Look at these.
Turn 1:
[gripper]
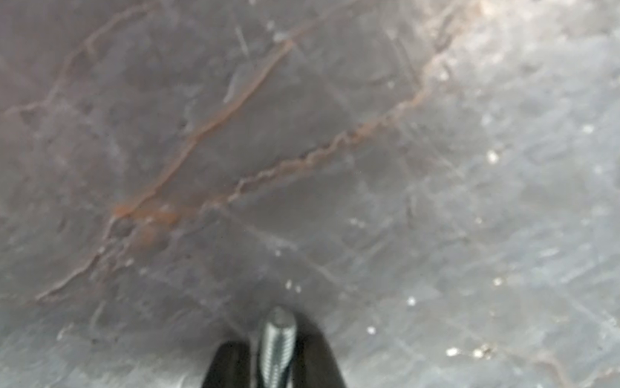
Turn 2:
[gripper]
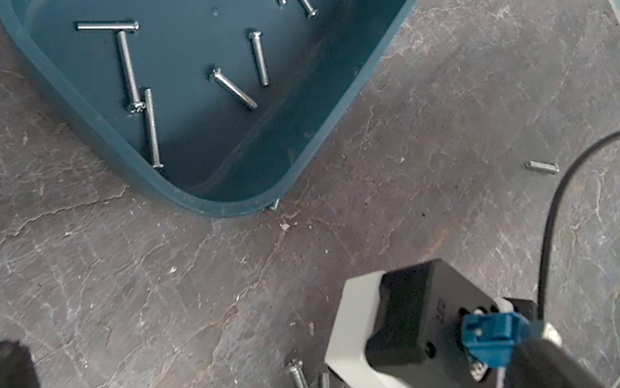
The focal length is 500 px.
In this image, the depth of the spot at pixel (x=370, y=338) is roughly 16.8 centimetres.
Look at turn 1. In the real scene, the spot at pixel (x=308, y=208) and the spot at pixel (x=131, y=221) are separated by 2.7 centimetres, point to point.
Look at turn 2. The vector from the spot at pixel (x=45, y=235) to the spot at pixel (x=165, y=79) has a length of 9.7 centimetres.
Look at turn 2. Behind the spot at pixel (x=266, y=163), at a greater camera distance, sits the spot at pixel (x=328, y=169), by 7.2 centimetres.
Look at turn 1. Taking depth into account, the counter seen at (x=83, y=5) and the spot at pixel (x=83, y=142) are 1.9 centimetres apart.
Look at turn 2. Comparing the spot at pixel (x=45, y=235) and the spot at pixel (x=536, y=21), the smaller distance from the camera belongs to the spot at pixel (x=45, y=235).
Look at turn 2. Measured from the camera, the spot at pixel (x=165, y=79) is 26.8 centimetres away.
